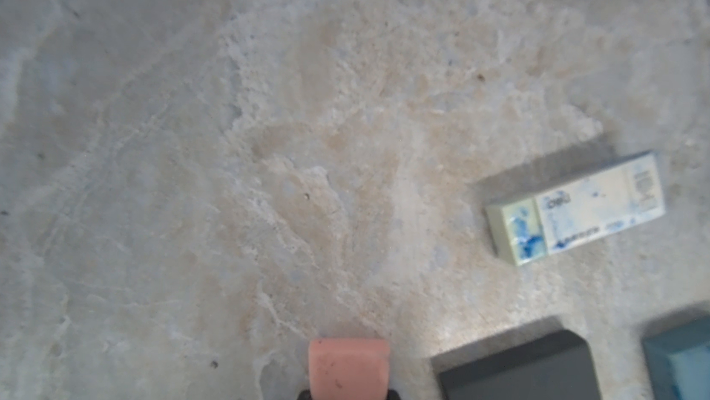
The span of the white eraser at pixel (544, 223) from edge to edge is 1.7 centimetres.
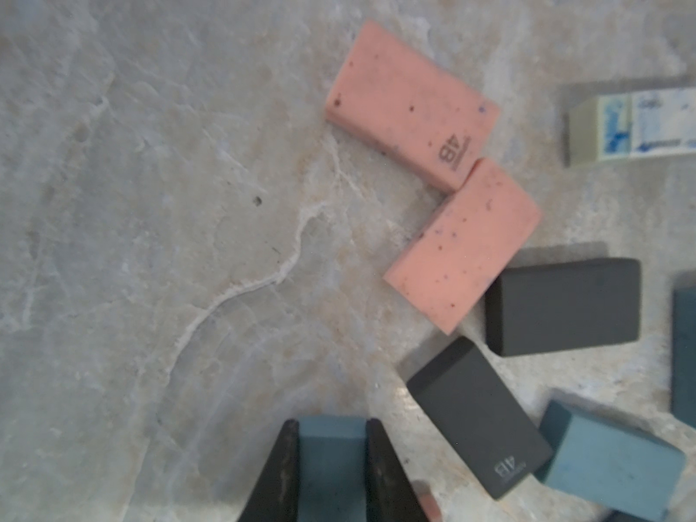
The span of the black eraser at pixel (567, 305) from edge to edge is 2.5 centimetres.
